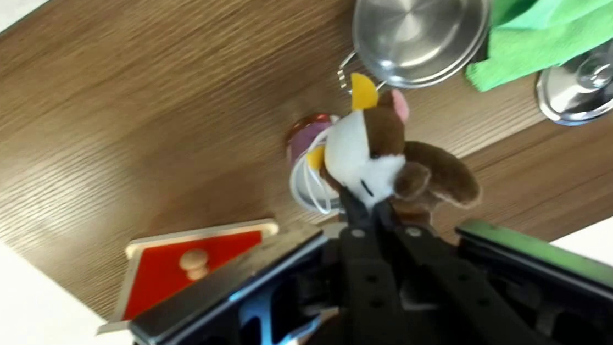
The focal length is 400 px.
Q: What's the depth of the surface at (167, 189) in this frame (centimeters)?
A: Depth: 36.5 centimeters.
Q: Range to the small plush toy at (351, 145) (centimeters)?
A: Maybe 15.6 centimeters.
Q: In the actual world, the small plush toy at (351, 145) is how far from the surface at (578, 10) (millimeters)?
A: Roughly 234 millimeters.
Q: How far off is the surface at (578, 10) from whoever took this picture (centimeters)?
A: I'd estimate 28.1 centimeters.
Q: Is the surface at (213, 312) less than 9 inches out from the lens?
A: Yes
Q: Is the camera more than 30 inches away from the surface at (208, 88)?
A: No
